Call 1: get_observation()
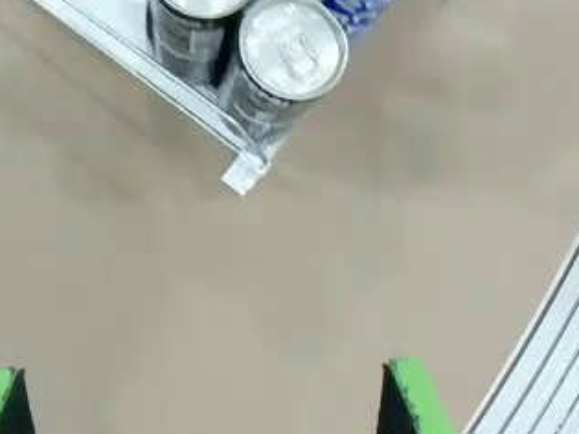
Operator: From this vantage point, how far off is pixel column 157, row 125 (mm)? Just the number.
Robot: 414
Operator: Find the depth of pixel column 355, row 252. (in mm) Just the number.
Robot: 435
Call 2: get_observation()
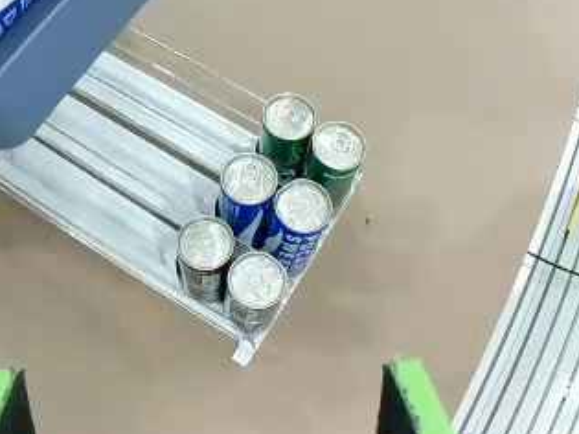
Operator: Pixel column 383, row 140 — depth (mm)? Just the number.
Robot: 789
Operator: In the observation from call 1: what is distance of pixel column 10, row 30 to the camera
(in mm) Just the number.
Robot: 397
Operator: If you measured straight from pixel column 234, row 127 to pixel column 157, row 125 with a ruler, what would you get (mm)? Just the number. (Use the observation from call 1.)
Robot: 54
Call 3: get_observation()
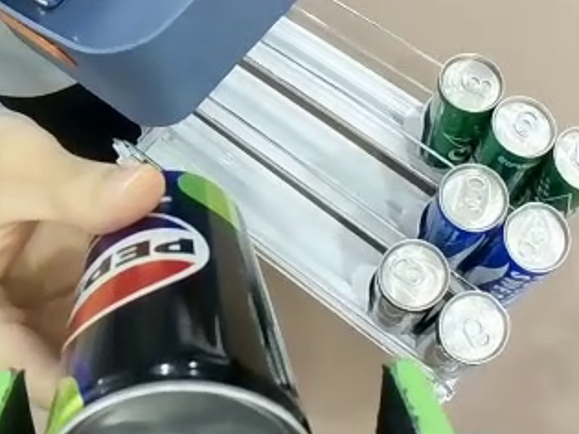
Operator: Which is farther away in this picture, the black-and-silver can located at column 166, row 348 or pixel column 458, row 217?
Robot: pixel column 458, row 217
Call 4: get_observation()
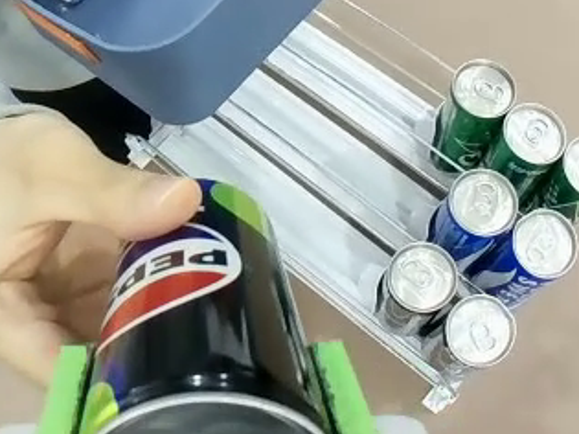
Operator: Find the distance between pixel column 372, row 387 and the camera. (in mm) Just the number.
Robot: 572
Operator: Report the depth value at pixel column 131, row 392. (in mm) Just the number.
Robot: 109
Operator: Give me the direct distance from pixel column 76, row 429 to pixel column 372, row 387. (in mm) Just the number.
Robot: 484
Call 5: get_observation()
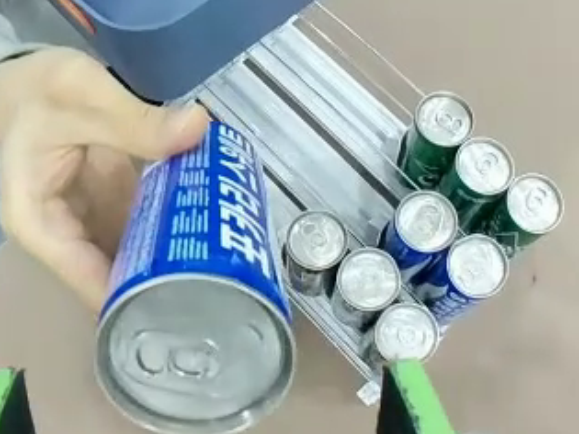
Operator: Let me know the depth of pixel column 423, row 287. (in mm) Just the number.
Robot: 594
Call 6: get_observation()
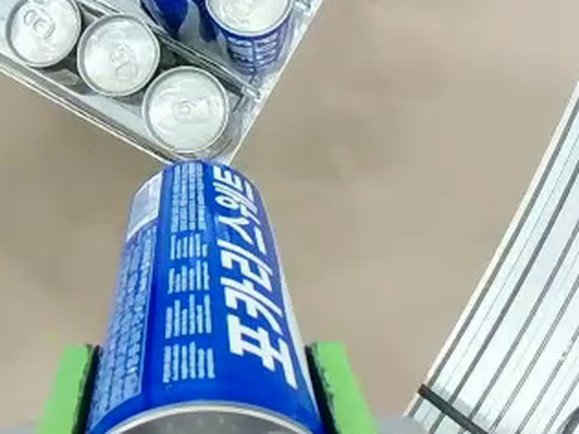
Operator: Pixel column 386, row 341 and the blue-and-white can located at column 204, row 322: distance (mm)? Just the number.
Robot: 410
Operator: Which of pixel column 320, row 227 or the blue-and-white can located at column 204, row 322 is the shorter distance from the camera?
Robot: blue-and-white can located at column 204, row 322
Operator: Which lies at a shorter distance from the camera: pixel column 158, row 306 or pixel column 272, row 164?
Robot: pixel column 158, row 306
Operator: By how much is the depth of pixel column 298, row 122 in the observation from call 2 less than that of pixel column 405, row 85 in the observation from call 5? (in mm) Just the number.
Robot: 103
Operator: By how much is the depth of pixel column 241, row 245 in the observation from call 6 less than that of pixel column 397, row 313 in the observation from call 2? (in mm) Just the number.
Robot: 549
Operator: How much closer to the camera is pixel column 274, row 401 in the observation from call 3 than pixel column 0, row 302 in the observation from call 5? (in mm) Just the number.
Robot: 543
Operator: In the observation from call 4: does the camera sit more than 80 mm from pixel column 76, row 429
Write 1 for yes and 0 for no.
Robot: 1
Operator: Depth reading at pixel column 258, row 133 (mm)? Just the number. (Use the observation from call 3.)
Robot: 638
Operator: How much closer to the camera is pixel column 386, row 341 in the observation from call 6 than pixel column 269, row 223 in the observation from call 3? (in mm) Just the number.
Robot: 89
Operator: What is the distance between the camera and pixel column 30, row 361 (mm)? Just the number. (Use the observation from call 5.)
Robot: 634
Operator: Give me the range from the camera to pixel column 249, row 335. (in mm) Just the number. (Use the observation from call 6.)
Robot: 128
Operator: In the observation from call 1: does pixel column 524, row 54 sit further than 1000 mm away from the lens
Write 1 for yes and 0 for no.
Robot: 0
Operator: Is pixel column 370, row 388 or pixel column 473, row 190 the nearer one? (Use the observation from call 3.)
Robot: pixel column 473, row 190
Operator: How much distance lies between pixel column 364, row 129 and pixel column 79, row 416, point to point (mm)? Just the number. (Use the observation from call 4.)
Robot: 548
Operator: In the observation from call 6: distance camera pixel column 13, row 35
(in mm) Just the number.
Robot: 380
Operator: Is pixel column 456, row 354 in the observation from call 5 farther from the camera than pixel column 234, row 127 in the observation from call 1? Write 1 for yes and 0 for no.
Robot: 1
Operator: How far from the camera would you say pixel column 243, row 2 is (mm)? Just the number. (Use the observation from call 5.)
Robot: 424
